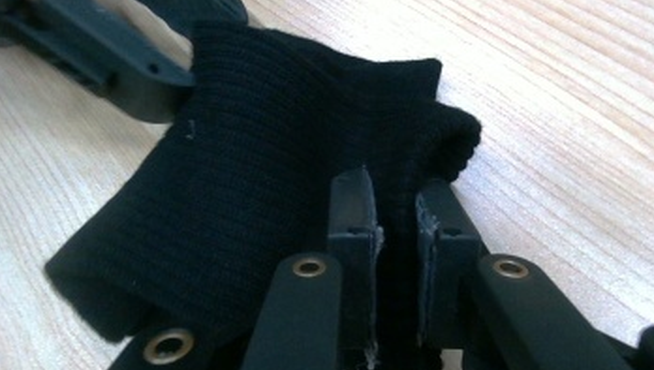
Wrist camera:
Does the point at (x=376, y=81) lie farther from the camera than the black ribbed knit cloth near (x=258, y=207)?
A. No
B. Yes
B

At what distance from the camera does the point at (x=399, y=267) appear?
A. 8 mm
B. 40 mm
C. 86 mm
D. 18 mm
C

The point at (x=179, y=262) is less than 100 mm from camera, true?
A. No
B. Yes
B

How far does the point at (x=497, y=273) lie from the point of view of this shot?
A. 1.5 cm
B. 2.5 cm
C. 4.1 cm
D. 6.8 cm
D

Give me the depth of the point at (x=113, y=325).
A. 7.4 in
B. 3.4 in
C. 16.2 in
B

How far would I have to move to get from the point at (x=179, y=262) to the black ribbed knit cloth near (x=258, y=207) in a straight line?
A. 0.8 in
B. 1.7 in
A

